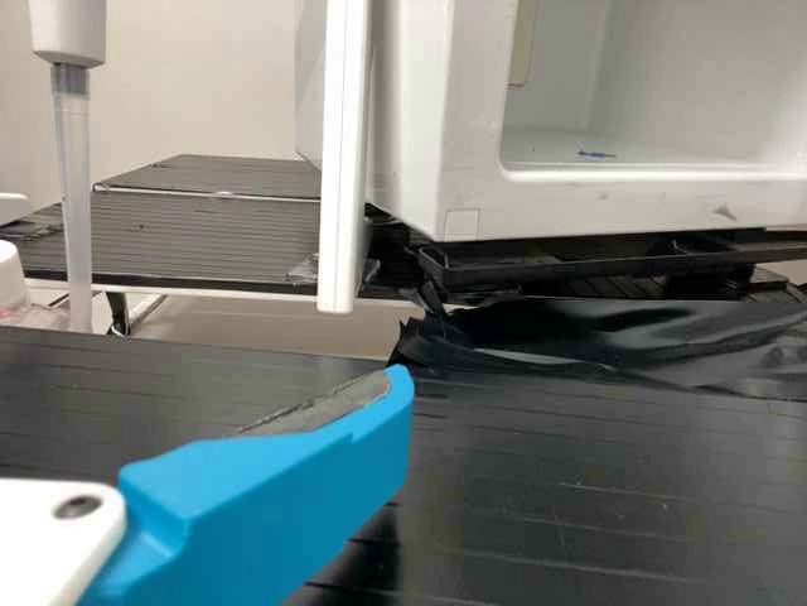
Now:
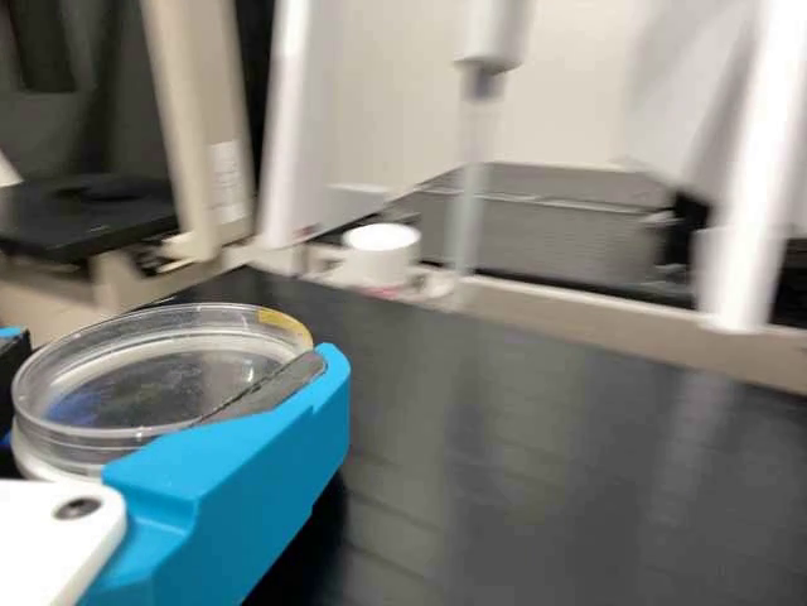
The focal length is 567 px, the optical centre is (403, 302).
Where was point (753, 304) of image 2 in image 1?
[344, 287]
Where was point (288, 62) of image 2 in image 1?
out of view
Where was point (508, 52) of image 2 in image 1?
[84, 46]
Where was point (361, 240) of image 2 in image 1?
out of view
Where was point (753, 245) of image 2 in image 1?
[336, 233]
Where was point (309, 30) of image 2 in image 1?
out of view
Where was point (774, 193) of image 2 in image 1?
[348, 185]
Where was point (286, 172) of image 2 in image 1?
out of view
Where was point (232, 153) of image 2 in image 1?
out of view
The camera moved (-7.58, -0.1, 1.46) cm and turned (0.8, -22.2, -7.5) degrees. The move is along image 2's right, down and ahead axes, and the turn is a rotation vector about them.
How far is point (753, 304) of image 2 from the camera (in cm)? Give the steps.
Match in image 1: (344, 287)
Lens distortion: small
Corrected for the turn = (344, 287) rotated by (-0.8, 22.2, 7.5) degrees = (570, 302)
Shift in x = 570 - 753 = -183 px
Pixels from centre = 570 - 403 = 167 px
Depth = (focal length * move right - pixels from centre * move ahead) / shift = (567 * (-7.58) - 167 * 1.46) / (-183) = (-4297.86 - 243.82) / (-183) = -4541.68 / (-183) = 24.8 cm
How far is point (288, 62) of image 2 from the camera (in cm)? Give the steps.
Match in image 1: out of view, so can't triangulate
Depth ~ 37.3 cm
